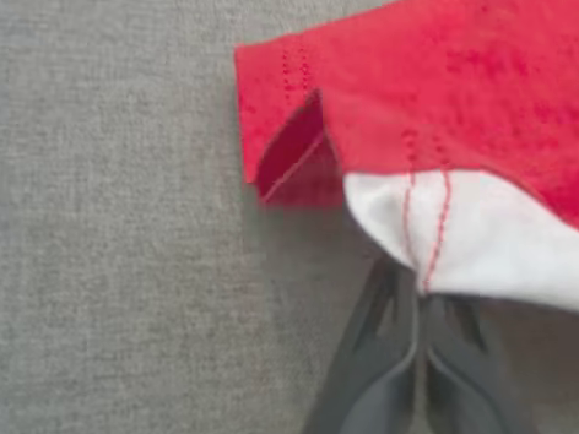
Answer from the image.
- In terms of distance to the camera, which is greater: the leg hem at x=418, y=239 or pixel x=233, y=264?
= pixel x=233, y=264
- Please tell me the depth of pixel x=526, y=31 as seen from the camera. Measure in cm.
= 17.1
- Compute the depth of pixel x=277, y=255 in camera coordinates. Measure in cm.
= 14.7
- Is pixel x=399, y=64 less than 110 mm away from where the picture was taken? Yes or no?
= no
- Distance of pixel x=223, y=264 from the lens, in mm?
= 144
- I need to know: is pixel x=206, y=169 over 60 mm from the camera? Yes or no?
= yes
